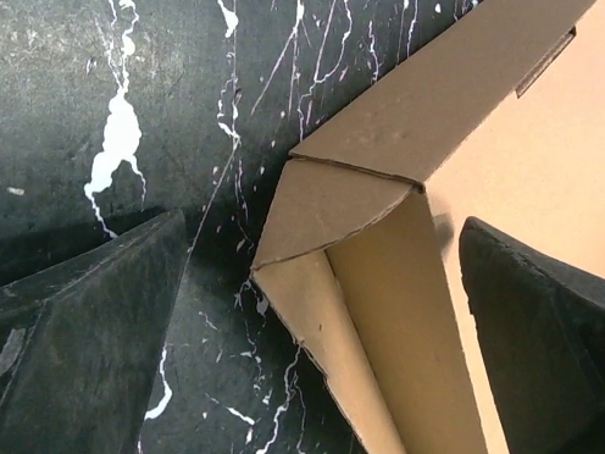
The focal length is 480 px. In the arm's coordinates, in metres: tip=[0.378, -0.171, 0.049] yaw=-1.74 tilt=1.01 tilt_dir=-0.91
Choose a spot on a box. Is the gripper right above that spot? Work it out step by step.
Box: at (493, 127)
Spot straight below the gripper: (252, 207)
Offset right in the picture ≈ 0.054 m
Offset up in the picture ≈ 0.029 m
Picture right, in the arm's axes = (cos(yaw), sin(yaw)) = (cos(-1.74), sin(-1.74)) = (-0.168, -0.986)
Picture up, in the arm's axes = (-sin(yaw), cos(yaw)) = (0.986, -0.168)
Move = offset right × picture right + offset up × picture up = 0.054 × (-0.168, -0.986) + 0.029 × (0.986, -0.168) = (0.020, -0.058) m
Target = tip + move = (0.378, -0.171) + (0.020, -0.058) = (0.398, -0.229) m
Length of the move = √(0.020² + (-0.058)²) = 0.061 m
Lined up (within 0.02 m)? 0.061 ≥ 0.02, so no
